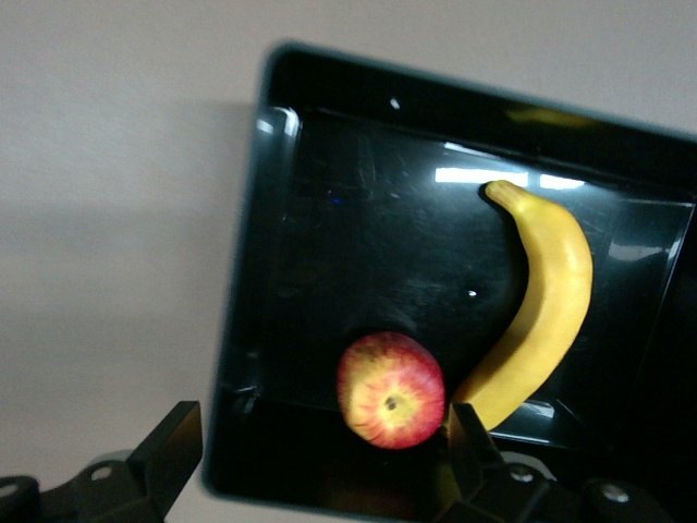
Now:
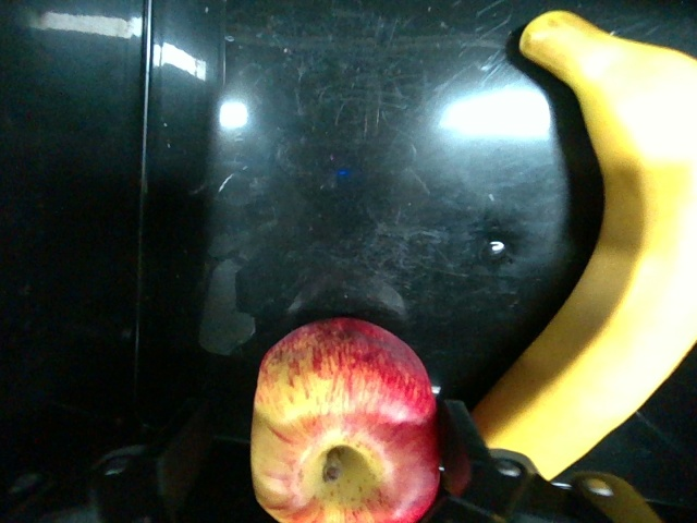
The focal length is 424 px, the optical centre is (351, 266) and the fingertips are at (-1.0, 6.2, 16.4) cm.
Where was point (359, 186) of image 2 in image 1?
[397, 258]
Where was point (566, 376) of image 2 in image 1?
[507, 365]
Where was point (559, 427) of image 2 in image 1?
[502, 392]
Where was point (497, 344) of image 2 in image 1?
[471, 349]
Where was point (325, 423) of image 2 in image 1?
[391, 380]
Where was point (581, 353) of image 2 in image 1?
[514, 352]
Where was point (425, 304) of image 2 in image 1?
[431, 325]
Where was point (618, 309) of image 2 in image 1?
[533, 329]
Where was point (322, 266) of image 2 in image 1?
[375, 301]
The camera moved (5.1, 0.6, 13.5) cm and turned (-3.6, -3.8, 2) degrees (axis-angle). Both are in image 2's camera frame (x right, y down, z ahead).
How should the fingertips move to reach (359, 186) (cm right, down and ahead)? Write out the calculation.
Match in image 1: (397, 258)
Lens distortion: small
With the camera's turn undone = (397, 258) rotated by (3.6, 3.8, -2) degrees = (425, 229)
Shift in x = 425 - 359 = 66 px
Pixels from centre = 425 - 351 = 74 px
Depth = (focal length * move right - pixels from centre * move ahead) / shift = (424 * 5.1 - 74 * 13.5) / 66 = (2162.4 - 999) / 66 = 1163.4 / 66 = 17.6 cm
Right of the camera = (x - centre x) * depth / focal length = (359 - 351) * 17.6 / 424 = 0.3 cm
Down from the camera = (y - centre y) * depth / focal length = (186 - 266) * 17.6 / 424 = -3.3 cm
Offset = (right, down, depth) - fingertips = (0.3, -3.3, 17.6) - (-1.0, 6.2, 16.4) = (1.3, -9.5, 1.2) cm
Between the fingers? no
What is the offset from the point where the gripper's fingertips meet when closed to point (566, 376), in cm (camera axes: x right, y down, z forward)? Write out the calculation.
Match in image 1: (507, 365)
Lens distortion: small
With the camera's turn undone = (507, 365) rotated by (3.6, 3.8, -2) degrees = (541, 334)
Shift in y = 334 - 376 = -42 px
Pixels from centre = 334 - 266 = 68 px
Depth = (focal length * move down - pixels from centre * move ahead) / shift = (424 * 0.6 - 68 * 13.5) / (-42) = (254.4 - 918) / (-42) = -663.6 / (-42) = 15.8 cm
Right of the camera = (x - centre x) * depth / focal length = (566 - 351) * 15.8 / 424 = 8.0 cm
Down from the camera = (y - centre y) * depth / focal length = (376 - 266) * 15.8 / 424 = 4.1 cm
Offset = (right, down, depth) - fingertips = (8.0, 4.1, 15.8) - (-1.0, 6.2, 16.4) = (9.0, -2.1, -0.6) cm
Between the fingers? no
